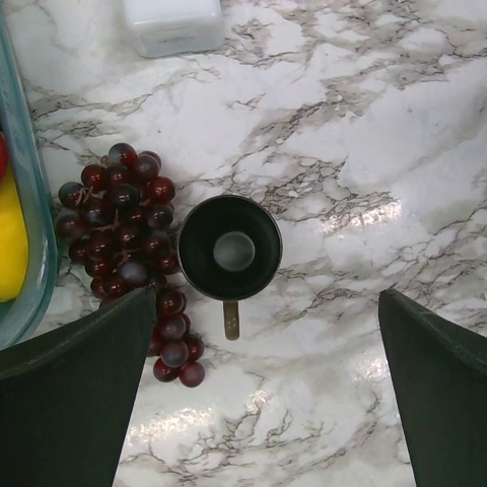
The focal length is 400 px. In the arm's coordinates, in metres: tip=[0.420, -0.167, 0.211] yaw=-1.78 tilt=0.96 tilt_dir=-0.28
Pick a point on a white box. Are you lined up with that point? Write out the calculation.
White box: at (174, 20)
Where the gripper would land if lowered straight down: (256, 291)
Error right in the picture ~ -0.061 m
Error up in the picture ~ 0.202 m
Picture right, in the arm's axes = (cos(yaw), sin(yaw)) = (cos(-1.78), sin(-1.78)) = (-0.208, -0.978)
Picture up, in the arm's axes = (-sin(yaw), cos(yaw)) = (0.978, -0.208)
Move = error right * picture right + error up * picture up = -0.061 * (-0.208, -0.978) + 0.202 * (0.978, -0.208) = (0.210, 0.018) m
New position = tip + move = (0.420, -0.167) + (0.210, 0.018) = (0.630, -0.149) m
Distance to move = sqrt(0.210**2 + 0.018**2) = 0.211 m
Lined up (within 0.02 m)? 0.211 >= 0.02, so no
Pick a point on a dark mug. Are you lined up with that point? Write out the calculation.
Dark mug: at (229, 249)
Where the gripper would land if lowered straight down: (256, 291)
Error right in the picture ~ -0.018 m
Error up in the picture ~ 0.033 m
Picture right, in the arm's axes = (cos(yaw), sin(yaw)) = (cos(-1.78), sin(-1.78)) = (-0.208, -0.978)
Picture up, in the arm's axes = (-sin(yaw), cos(yaw)) = (0.978, -0.208)
Move = error right * picture right + error up * picture up = -0.018 * (-0.208, -0.978) + 0.033 * (0.978, -0.208) = (0.036, 0.011) m
New position = tip + move = (0.420, -0.167) + (0.036, 0.011) = (0.456, -0.156) m
Distance to move = sqrt(0.036**2 + 0.011**2) = 0.038 m
Lined up (within 0.02 m)? 0.038 >= 0.02, so no
